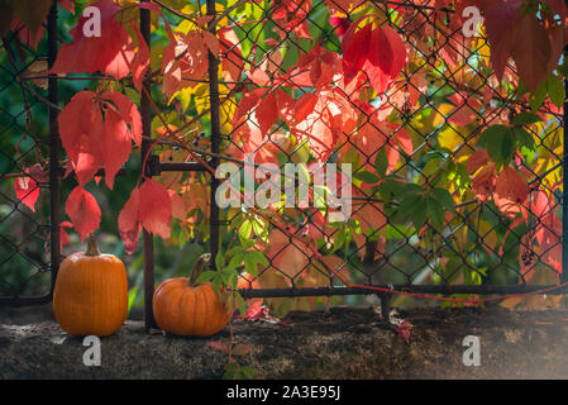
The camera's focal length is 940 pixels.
**Question:** Is the red leaf at column 99, row 133 nearer the camera than the rusty metal bar at column 396, row 287, or is it the reverse? Answer in a sentence.
**Answer:** Between the red leaf at column 99, row 133 and the rusty metal bar at column 396, row 287, the lens is nearest to the red leaf.

**Question:** How far back from the lens is the large orange pumpkin at column 91, row 292 (m)? Roughly is fine. Answer in a sentence.
**Answer:** Along the camera's viewing axis, the large orange pumpkin at column 91, row 292 is 1.6 meters out.

**Question:** Estimate the camera's range to the metal fence post at column 566, row 189. (in m) Roughly is fine. Answer in a sentence.
**Answer:** The camera sees the metal fence post at column 566, row 189 at a depth of 1.8 meters.

**Question:** Compute the norm of the vector from the point at column 381, row 81 to the green leaf at column 499, row 143. (in m) Roughly is fine. Answer in a sentence.
**Answer:** The distance separating the point at column 381, row 81 and the green leaf at column 499, row 143 is roughly 0.2 meters.

**Question:** Checking: how far is the green leaf at column 499, row 143 from my camera right now (m)? Roughly is fine. Answer in a sentence.
**Answer:** From where the picture was taken, the green leaf at column 499, row 143 is about 1.6 meters away.

**Question:** What's the camera depth reading for the point at column 252, row 210 (m)? Roughly is fine. Answer in a sentence.
**Answer:** From the viewpoint of this photo, the point at column 252, row 210 is 1.7 meters away.

**Question:** What's the distance to the point at column 381, row 81 from the camera position (m)? Roughly is fine. Answer in a sentence.
**Answer:** Measured from the camera, the point at column 381, row 81 is 1.5 meters away.

